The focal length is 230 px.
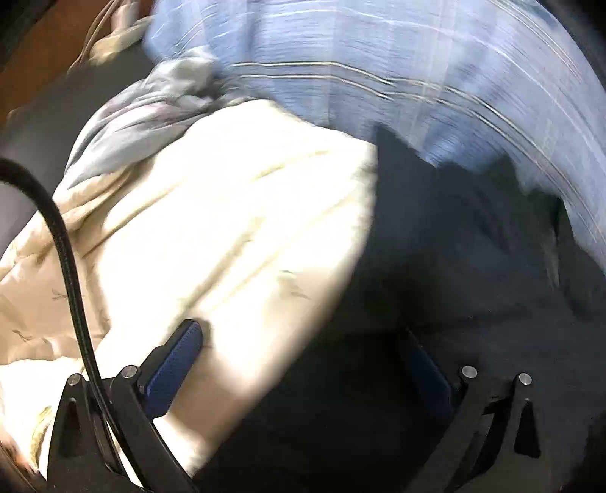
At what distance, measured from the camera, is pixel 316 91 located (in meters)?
0.205

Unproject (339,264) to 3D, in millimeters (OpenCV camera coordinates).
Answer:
(21, 5, 117)

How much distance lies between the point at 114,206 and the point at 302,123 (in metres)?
0.179

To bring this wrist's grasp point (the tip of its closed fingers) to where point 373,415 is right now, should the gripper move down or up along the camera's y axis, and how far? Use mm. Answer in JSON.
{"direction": "down", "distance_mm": 35}

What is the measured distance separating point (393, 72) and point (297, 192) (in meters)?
0.166

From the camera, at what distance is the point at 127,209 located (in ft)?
0.440

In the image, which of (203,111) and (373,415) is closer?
(373,415)

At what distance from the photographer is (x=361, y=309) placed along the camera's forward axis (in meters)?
0.105

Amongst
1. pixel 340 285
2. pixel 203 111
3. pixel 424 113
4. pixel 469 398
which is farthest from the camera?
pixel 203 111

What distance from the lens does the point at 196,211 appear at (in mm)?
125

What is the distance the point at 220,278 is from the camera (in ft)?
0.350

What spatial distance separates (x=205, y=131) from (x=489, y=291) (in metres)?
0.248

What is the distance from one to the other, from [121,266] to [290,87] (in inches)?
9.30

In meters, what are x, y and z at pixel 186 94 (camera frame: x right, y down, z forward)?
(-0.135, -0.192, 0.209)

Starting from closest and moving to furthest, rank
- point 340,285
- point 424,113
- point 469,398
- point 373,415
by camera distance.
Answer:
point 469,398
point 373,415
point 340,285
point 424,113

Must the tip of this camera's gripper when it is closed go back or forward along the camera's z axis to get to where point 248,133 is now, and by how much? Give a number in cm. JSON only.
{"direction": "forward", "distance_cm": 4.6}

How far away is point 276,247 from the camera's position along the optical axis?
11.8cm

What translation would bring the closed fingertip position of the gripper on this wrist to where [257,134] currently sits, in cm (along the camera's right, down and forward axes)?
(-3.4, -13.4, 4.5)

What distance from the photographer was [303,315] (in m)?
0.102

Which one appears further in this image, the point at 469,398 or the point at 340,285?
the point at 340,285

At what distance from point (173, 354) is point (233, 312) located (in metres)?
0.034

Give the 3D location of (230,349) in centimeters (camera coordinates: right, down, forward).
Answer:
(-2.9, 4.1, 9.2)

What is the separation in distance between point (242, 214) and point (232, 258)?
2.7 centimetres

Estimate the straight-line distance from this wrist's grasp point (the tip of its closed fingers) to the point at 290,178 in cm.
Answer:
8.6

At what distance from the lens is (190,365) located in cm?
8.3

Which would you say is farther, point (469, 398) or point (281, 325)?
point (281, 325)

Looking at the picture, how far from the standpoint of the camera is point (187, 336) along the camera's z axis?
3.30 inches
